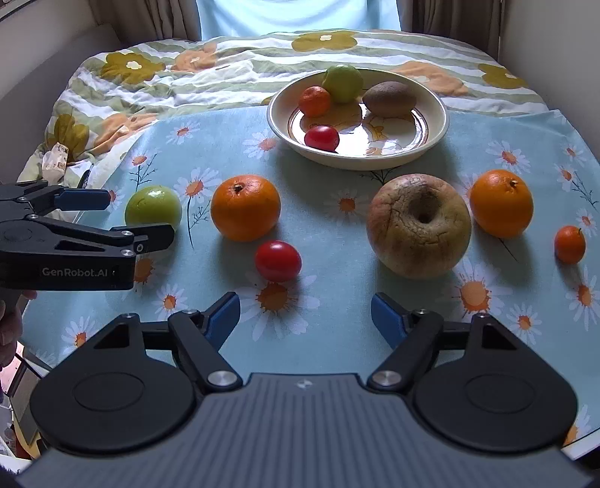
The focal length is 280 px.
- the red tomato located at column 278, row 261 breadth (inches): 1.3
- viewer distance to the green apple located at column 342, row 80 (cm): 29.5
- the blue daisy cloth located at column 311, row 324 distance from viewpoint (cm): 18.7
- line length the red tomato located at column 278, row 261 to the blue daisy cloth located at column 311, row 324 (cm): 5.0
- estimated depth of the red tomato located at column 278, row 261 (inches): 7.5
